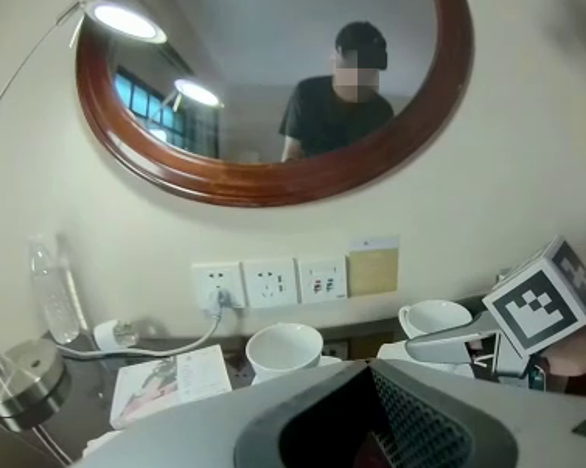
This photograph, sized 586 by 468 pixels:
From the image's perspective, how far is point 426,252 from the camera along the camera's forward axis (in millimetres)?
421

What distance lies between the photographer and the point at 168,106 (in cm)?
37.5

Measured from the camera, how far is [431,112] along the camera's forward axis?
0.351 metres

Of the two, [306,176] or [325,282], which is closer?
[306,176]

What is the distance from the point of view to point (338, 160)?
0.374 metres

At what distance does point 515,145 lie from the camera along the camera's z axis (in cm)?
36.6

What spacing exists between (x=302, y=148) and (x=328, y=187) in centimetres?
7.7

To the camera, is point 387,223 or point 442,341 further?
point 387,223

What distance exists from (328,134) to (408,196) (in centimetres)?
18.6

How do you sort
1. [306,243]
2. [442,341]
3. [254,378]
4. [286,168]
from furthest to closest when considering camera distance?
[306,243] > [286,168] > [254,378] > [442,341]

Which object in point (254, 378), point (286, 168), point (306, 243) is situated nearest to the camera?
point (254, 378)

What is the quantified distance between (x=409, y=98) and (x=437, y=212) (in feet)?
0.747

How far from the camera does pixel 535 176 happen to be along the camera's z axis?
0.376 meters

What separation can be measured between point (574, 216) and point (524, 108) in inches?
16.14

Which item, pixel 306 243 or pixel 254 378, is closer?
pixel 254 378

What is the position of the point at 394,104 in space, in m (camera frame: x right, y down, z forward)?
(0.165, -0.233, 0.359)

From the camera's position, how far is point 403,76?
351 mm

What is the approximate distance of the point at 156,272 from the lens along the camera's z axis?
17.21 inches

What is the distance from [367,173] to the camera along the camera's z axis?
0.374m

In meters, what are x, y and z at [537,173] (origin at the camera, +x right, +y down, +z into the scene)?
(0.593, -0.167, 0.374)

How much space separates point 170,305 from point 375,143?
18.85 inches

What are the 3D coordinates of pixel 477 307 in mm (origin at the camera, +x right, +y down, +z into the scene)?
(407, 170, 405)

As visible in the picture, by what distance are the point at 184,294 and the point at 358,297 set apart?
33.2 centimetres
